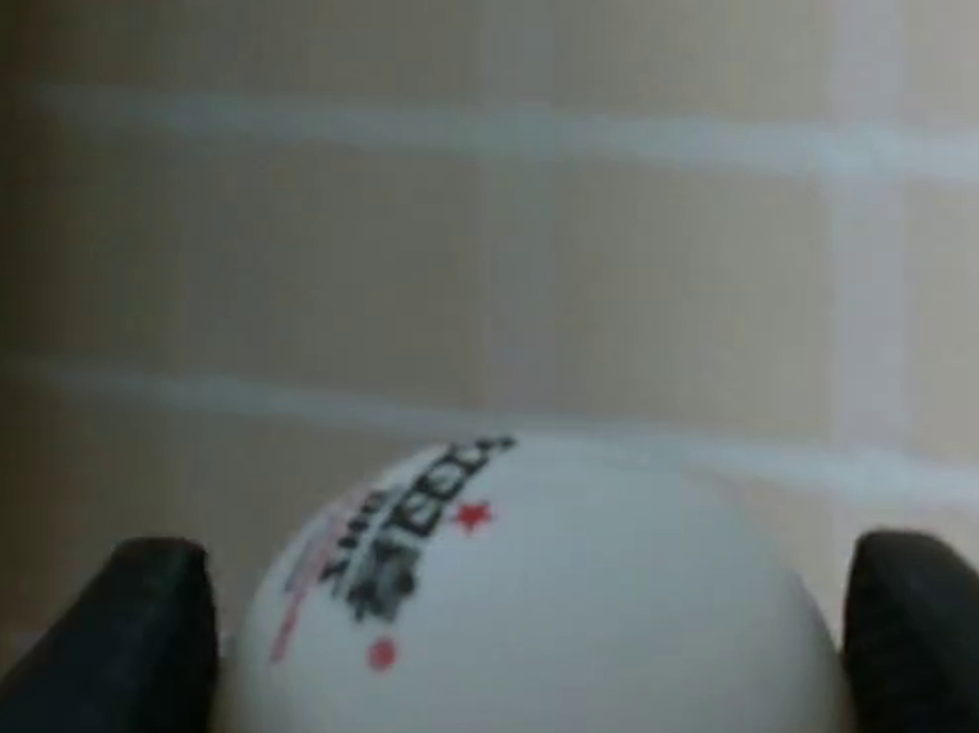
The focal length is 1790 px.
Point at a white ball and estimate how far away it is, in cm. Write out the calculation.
Pixel: (538, 700)
Edge pixels: (228, 661), (835, 661)
Apparent size = 835 - 228 = 607 px
Actual size ≈ 3.4 cm
Distance from the camera = focal length × actual size / apparent size = 1790 × 3.4 / 607 = 10.0 cm
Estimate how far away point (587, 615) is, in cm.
9.5
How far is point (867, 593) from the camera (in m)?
0.108
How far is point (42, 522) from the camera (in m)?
0.274
